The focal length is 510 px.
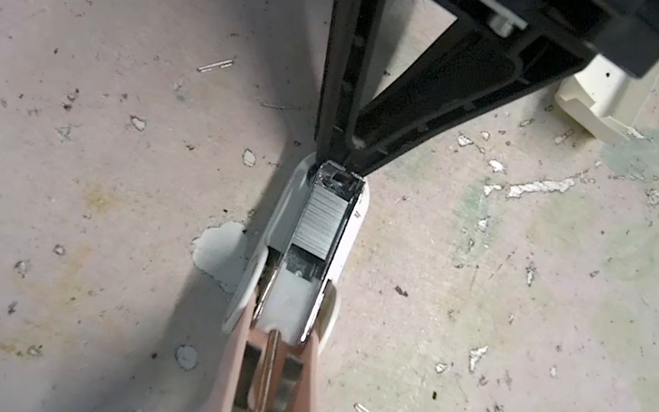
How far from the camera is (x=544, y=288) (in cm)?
19.9

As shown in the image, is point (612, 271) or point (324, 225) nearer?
point (324, 225)

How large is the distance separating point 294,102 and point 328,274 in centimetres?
5.7

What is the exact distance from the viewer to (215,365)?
158 mm

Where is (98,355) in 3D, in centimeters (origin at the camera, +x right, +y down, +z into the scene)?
(-6.7, 4.1, 14.9)

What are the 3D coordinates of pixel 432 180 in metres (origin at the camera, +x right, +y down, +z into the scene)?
(0.038, -0.008, 0.191)

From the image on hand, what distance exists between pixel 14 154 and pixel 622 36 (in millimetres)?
157

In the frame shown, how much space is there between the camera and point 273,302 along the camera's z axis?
156 millimetres

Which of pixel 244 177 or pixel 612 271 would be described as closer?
pixel 244 177

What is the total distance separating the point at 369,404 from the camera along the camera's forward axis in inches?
6.72

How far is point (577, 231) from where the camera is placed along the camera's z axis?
0.683 ft

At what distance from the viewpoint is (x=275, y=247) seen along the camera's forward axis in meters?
0.17

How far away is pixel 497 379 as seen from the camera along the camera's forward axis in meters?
0.19

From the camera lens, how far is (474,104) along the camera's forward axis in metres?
0.14

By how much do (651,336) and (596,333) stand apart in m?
0.03

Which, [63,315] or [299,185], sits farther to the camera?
[299,185]

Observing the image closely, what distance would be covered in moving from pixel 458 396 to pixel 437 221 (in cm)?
5.9
